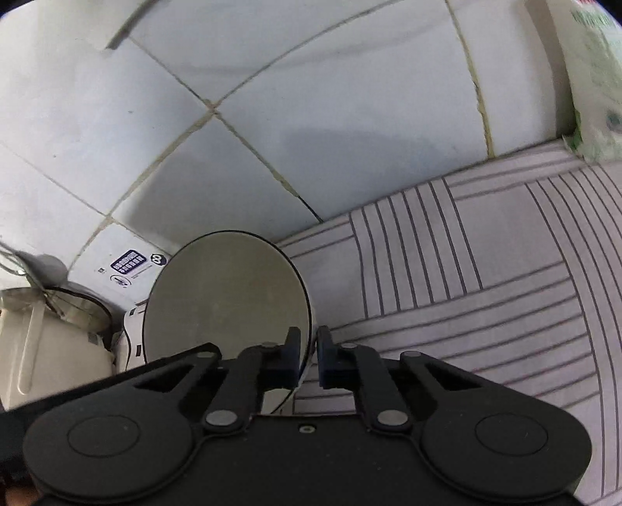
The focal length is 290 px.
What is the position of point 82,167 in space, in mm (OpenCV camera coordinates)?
(-178, -80, 169)

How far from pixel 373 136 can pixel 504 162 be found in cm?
9.7

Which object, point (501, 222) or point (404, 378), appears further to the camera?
point (501, 222)

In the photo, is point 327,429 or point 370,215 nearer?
point 327,429

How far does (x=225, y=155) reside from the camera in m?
0.18

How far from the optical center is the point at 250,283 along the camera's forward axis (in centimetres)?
16.7

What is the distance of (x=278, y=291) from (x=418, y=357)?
8.9 centimetres

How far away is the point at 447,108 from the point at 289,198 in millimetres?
133

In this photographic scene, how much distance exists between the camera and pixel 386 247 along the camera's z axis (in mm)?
187

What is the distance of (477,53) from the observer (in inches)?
4.38

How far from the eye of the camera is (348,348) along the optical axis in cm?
9.9

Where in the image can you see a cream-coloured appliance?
(47,343)

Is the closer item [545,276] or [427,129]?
[545,276]

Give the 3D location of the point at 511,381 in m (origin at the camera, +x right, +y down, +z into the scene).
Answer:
(0.101, 0.056, 0.110)

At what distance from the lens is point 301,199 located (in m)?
0.22

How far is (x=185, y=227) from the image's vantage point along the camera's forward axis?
0.24 metres

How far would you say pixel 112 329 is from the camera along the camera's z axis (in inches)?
15.32

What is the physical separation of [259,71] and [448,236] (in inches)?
5.81
